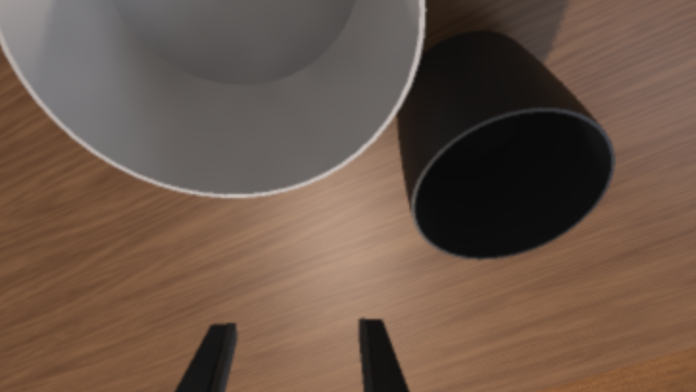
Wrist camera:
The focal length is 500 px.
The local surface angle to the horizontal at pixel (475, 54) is 84 degrees.
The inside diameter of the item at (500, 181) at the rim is 89 mm.
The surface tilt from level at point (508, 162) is 84 degrees.
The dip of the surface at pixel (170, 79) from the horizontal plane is 80 degrees.
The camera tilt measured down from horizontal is 47 degrees.
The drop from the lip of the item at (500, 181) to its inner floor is 74 mm.
